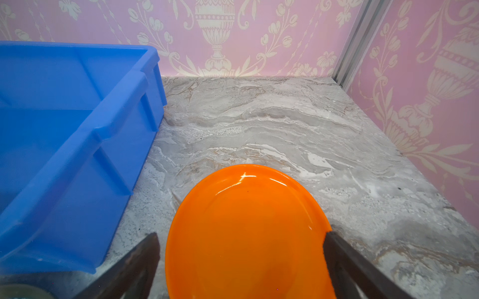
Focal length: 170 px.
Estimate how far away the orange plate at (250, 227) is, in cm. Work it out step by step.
True size ≈ 14.6 cm
Edge pixels: (169, 231), (327, 231)
Size in the image = 327 - 169 = 158 px
Depth = focal length · true size / size in the image = 170 · 14.6 / 158 = 15.7 cm
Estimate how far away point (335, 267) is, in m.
0.083
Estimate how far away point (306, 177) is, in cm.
22.1
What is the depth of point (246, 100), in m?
0.336
